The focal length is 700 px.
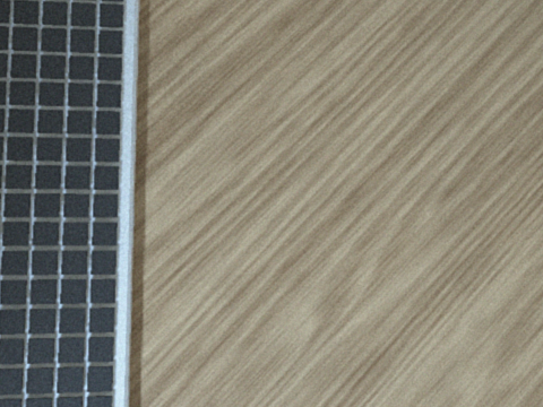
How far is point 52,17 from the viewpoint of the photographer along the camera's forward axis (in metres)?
0.484

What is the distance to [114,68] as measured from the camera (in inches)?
19.09

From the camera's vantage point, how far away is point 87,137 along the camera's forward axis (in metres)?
0.483

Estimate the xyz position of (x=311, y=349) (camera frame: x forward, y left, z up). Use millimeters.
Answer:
(500, -29, -104)

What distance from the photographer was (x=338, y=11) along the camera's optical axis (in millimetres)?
519

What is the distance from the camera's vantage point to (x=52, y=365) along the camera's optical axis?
47.2 cm

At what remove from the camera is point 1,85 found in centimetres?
47.8

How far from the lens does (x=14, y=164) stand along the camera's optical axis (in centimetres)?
47.8

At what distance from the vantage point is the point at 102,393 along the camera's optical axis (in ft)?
1.552

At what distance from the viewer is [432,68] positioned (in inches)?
20.54
